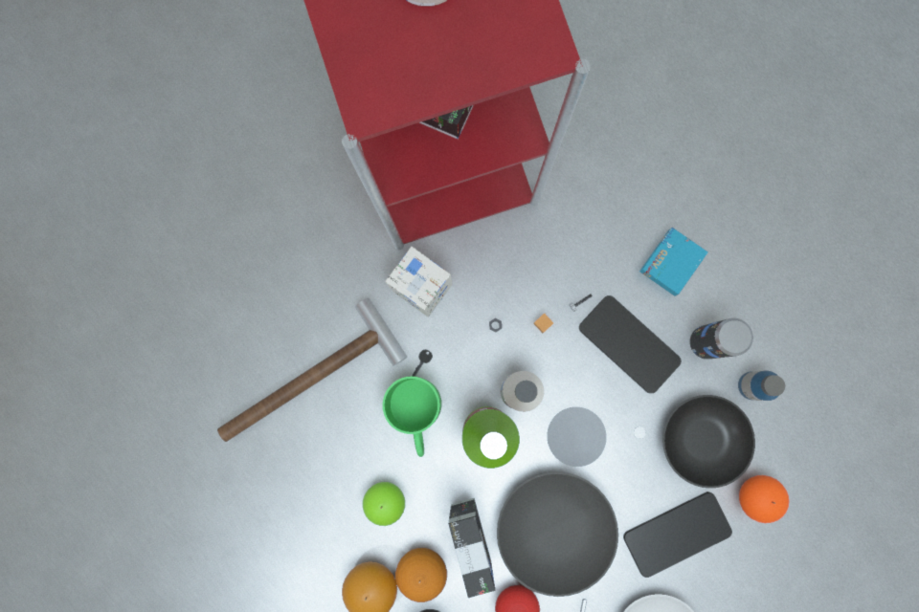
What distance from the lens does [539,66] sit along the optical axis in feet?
2.365

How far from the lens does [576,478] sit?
45.68 inches

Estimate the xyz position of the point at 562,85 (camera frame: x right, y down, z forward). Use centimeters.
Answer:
(16.6, -35.7, 126.5)

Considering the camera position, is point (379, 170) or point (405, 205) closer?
point (379, 170)

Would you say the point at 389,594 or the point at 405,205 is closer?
the point at 389,594

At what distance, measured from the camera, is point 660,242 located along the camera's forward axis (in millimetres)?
1230

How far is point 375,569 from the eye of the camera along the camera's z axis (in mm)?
1136

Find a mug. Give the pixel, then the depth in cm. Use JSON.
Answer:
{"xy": [412, 407], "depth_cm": 121.0}

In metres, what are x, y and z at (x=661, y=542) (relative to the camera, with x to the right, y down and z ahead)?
(0.304, 0.357, 1.181)

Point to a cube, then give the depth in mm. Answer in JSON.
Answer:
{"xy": [543, 323], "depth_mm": 1204}

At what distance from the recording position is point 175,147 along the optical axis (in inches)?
49.66

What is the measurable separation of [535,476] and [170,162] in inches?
29.90

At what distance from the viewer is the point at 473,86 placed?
2.360ft

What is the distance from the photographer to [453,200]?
123.8cm

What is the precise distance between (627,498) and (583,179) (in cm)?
50.3

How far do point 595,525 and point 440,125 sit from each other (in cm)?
63.7

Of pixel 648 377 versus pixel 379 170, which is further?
pixel 648 377

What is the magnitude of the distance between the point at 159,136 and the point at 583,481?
2.826 ft

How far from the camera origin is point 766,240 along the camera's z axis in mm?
1236
